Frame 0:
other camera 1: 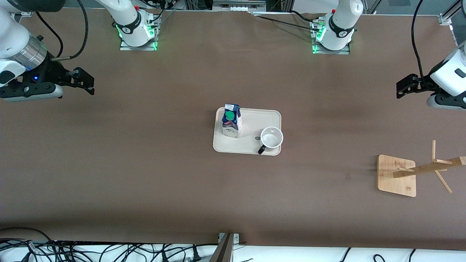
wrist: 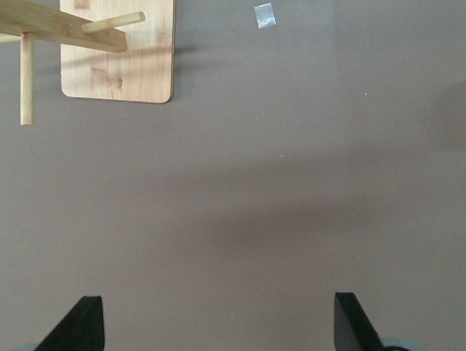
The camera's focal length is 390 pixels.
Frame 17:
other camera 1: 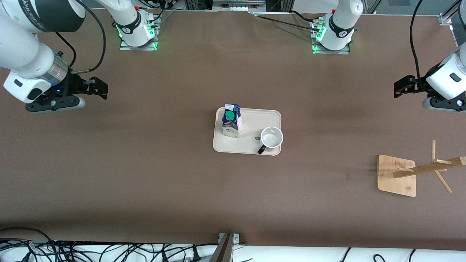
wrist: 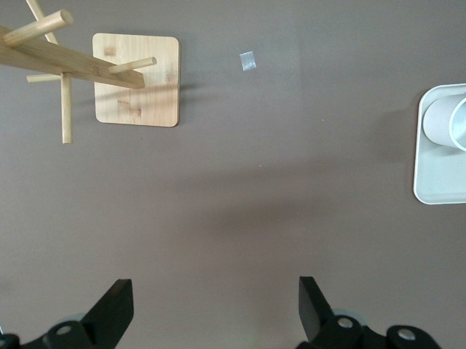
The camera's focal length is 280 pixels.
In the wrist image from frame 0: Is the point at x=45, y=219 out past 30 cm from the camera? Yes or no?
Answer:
yes
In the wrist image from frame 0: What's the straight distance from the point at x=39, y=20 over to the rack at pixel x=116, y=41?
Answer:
~17.9 cm
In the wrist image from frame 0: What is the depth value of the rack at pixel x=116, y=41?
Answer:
~50.4 cm
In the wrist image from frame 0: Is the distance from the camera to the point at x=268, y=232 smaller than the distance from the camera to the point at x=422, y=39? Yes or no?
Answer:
no
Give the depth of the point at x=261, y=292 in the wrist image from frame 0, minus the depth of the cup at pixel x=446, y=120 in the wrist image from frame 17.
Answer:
17.0 cm
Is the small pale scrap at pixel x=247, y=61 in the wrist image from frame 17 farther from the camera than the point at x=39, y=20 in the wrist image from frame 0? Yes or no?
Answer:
yes
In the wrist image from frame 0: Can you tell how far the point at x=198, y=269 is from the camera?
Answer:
~61.4 cm
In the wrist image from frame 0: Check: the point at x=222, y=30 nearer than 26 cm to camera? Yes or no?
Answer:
no
